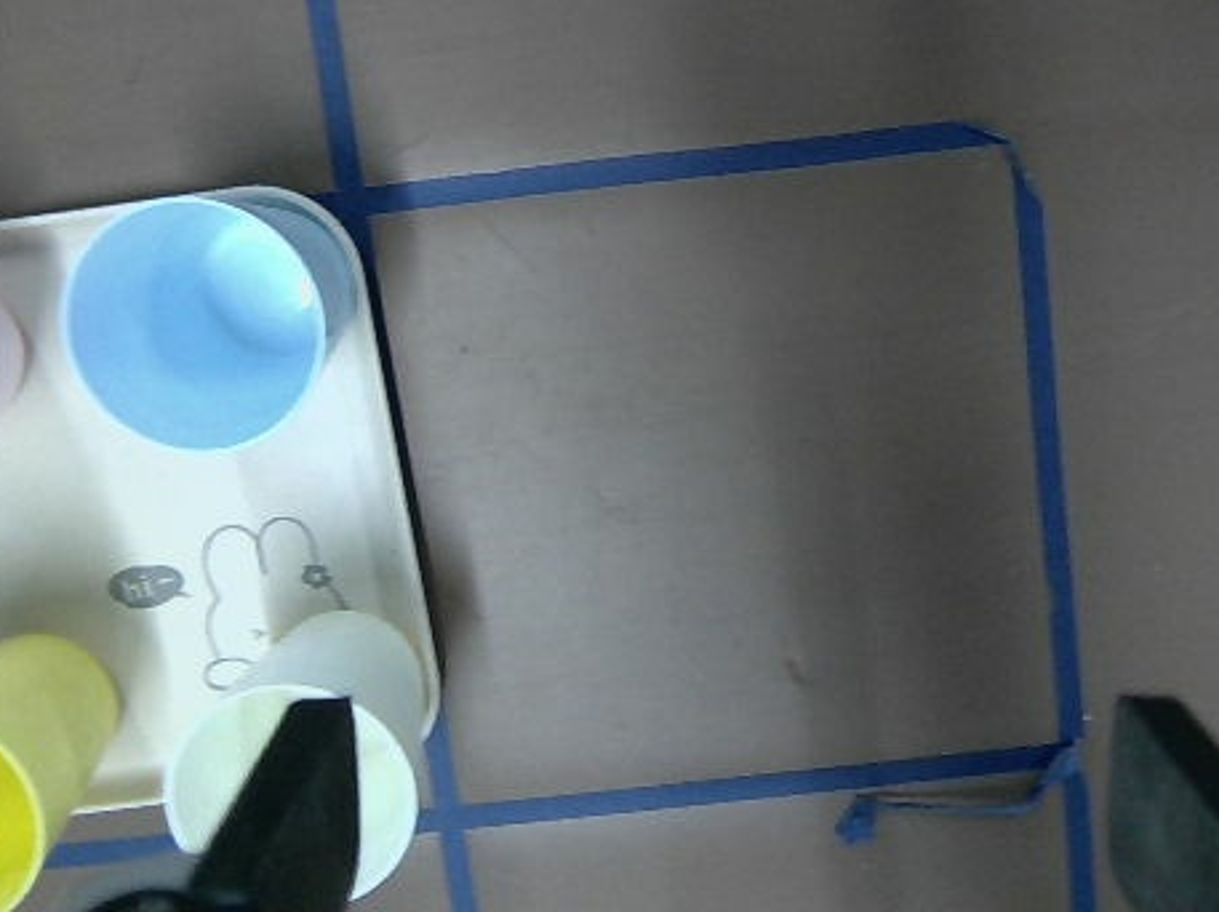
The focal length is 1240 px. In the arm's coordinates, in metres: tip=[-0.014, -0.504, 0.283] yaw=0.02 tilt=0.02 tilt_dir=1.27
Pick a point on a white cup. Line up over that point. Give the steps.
White cup: pixel (342, 652)
Going straight down, the gripper lands at: (684, 363)
Offset right in the image ≈ -0.117 m
Offset up in the image ≈ -0.089 m
Image right, in the arm's axes = (cos(yaw), sin(yaw)) = (cos(0.02), sin(0.02)) = (1.000, 0.020)
Image up, in the arm's axes = (-sin(yaw), cos(yaw)) = (-0.020, 1.000)
Move = offset right * image right + offset up * image up = -0.117 * (1.000, 0.020) + (-0.089) * (-0.020, 1.000) = (-0.115, -0.091) m
New position = tip + move = (-0.014, -0.504) + (-0.115, -0.091) = (-0.129, -0.595) m
Length of the move = sqrt((-0.115)^2 + (-0.091)^2) = 0.147 m
Lined up to begin with (within 0.02 m)? 0.147 >= 0.02, so no
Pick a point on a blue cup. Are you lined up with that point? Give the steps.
Blue cup: pixel (206, 310)
Going straight down, the gripper lands at: (684, 363)
Offset right in the image ≈ -0.170 m
Offset up in the image ≈ 0.022 m
Image right, in the arm's axes = (cos(yaw), sin(yaw)) = (cos(0.02), sin(0.02)) = (1.000, 0.020)
Image up, in the arm's axes = (-sin(yaw), cos(yaw)) = (-0.020, 1.000)
Move = offset right * image right + offset up * image up = -0.170 * (1.000, 0.020) + 0.022 * (-0.020, 1.000) = (-0.170, 0.019) m
New position = tip + move = (-0.014, -0.504) + (-0.170, 0.019) = (-0.184, -0.485) m
Length of the move = sqrt((-0.170)^2 + 0.019^2) = 0.171 m
Lined up (within 0.02 m)? 0.171 >= 0.02, so no
